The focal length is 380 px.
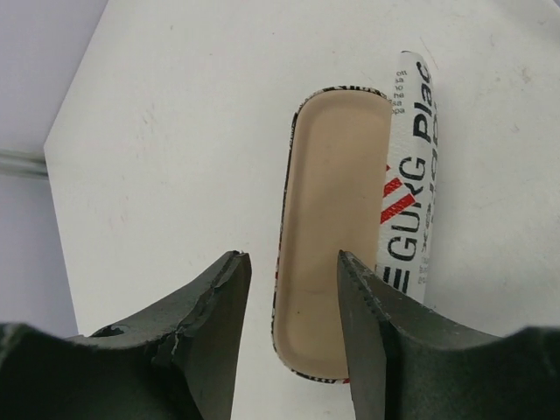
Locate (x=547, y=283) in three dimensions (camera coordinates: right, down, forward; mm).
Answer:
(113, 31, 154)

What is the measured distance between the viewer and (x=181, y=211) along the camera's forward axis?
1.192ft

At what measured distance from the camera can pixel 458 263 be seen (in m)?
0.181

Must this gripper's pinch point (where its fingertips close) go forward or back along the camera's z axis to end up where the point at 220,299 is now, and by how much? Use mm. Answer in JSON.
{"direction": "back", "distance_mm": 48}

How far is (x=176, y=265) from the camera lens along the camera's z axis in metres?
0.362

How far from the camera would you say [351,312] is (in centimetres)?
11.1

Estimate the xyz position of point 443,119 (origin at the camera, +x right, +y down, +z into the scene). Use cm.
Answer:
(8.5, -4.6, 19.3)

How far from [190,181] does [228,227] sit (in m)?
0.073

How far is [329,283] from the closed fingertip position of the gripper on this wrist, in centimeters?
1.8

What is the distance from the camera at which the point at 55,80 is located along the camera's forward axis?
62.0cm

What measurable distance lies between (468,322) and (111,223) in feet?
1.377

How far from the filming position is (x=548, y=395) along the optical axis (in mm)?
30

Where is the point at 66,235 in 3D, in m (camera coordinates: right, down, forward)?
(-0.326, 0.040, 0.592)

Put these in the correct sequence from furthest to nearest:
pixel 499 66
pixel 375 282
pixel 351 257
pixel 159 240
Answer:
pixel 159 240 > pixel 499 66 > pixel 351 257 > pixel 375 282

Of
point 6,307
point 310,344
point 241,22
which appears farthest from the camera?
point 6,307

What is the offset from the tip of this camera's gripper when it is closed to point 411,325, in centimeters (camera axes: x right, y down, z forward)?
(2.1, 0.1, -7.4)

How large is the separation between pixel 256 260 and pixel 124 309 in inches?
9.01

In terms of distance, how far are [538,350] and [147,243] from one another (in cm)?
40.7

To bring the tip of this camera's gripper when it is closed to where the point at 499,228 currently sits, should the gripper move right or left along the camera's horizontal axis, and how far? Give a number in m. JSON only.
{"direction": "right", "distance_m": 0.095}

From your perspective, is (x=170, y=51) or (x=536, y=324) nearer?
(x=536, y=324)

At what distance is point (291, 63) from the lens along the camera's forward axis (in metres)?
0.275

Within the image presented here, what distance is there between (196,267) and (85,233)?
0.893ft

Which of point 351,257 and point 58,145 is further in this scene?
point 58,145

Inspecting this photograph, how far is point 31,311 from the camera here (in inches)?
23.35

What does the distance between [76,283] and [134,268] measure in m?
0.181

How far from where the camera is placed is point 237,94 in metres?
0.316

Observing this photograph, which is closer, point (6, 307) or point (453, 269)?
point (453, 269)
